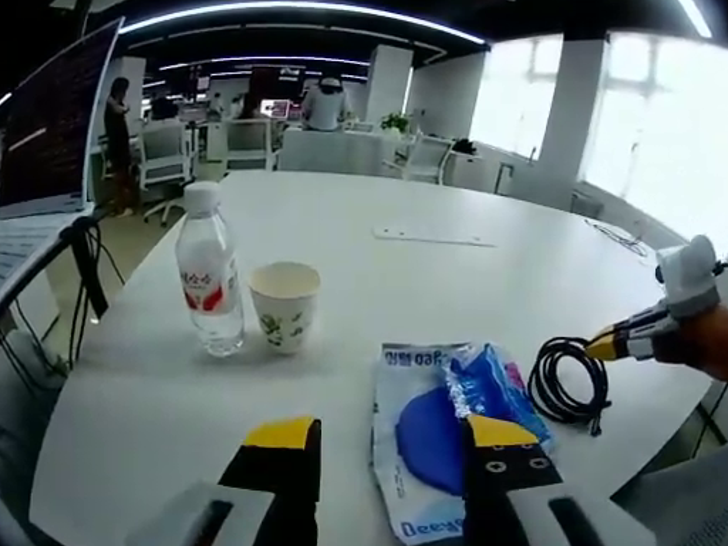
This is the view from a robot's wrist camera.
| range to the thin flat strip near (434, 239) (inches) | 25.8 |
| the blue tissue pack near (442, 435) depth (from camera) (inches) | 9.5 |
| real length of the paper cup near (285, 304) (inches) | 3.5 |
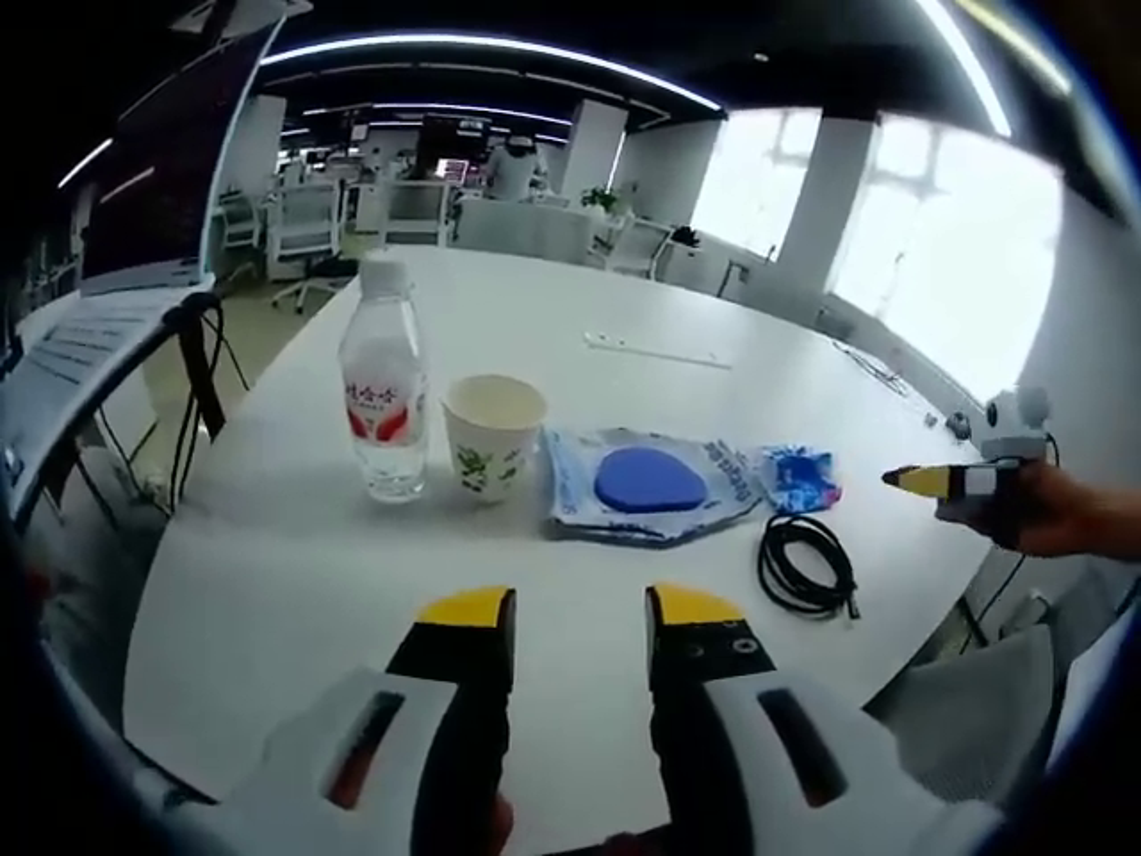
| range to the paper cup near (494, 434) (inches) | 9.3 |
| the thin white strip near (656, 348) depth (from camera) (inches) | 25.4 |
